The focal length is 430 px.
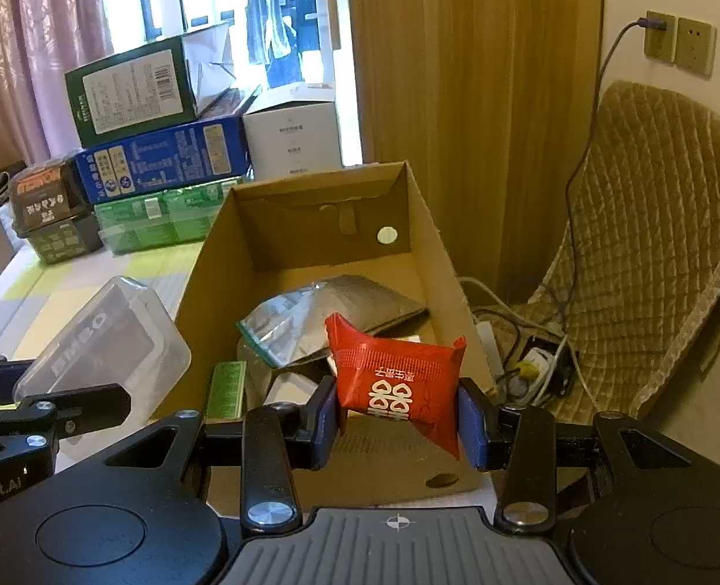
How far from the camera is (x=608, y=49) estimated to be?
643 mm

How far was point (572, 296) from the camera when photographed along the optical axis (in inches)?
32.23

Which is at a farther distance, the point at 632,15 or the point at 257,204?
the point at 632,15

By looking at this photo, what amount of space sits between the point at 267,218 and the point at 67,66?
1435mm

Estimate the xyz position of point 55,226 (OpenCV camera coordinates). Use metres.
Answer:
(-0.509, -0.105, 0.588)

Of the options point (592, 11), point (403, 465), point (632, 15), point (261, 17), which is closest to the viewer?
point (403, 465)

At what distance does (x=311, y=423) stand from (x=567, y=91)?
2.826ft

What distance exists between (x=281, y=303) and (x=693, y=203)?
0.553 m

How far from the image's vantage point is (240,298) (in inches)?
18.23

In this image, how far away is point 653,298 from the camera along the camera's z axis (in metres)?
0.568

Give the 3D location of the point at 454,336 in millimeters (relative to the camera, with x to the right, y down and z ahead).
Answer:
(72, 34, 329)

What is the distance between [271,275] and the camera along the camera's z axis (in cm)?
54.2

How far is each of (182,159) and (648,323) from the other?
2.435 ft

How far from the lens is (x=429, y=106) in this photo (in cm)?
72.6

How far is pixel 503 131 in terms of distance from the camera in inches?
30.27

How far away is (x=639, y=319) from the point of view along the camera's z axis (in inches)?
23.78

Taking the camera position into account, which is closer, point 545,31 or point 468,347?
point 468,347

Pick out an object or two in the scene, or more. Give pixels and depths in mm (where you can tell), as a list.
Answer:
- quilted chair [673, 229]: 515 mm
- red packet [398, 380]: 124 mm
- silver pouch [332, 305]
